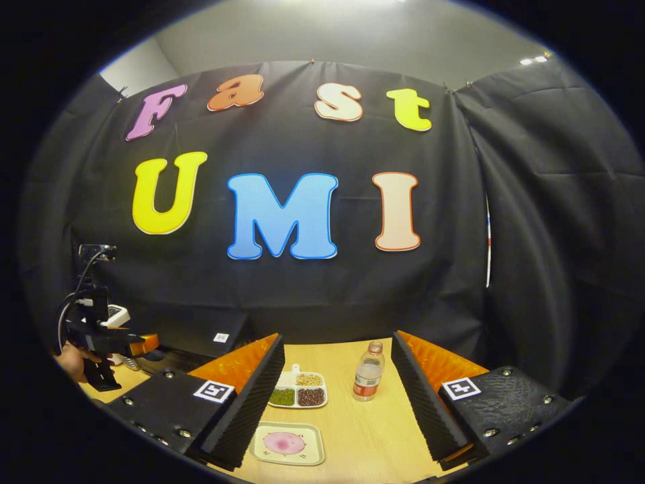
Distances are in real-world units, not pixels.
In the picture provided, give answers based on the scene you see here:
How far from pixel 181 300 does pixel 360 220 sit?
64.0cm

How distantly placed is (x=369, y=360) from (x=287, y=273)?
0.36m

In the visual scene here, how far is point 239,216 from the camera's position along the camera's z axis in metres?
0.58

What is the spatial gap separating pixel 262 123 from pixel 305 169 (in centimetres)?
24.1

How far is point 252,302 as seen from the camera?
1.968ft

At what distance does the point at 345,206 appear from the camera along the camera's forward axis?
2.066ft

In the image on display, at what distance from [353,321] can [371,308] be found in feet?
0.24

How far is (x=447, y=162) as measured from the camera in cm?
70.4

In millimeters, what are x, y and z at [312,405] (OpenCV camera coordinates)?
(-30, 389, 329)

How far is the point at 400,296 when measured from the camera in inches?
26.42

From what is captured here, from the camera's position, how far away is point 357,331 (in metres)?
0.65

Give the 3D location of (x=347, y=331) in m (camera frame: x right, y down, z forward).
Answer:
(0.079, 0.333, 0.648)

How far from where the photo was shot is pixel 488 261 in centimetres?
71.3

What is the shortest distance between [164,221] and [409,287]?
0.84 metres

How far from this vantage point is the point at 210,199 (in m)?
0.56

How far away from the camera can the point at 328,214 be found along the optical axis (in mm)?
618

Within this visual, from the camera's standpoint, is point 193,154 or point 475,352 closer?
point 193,154

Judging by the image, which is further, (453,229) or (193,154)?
(453,229)

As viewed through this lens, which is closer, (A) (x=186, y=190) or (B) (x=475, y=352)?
(A) (x=186, y=190)

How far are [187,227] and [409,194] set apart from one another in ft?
2.35

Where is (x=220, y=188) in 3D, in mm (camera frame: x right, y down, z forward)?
(-300, -178, 567)
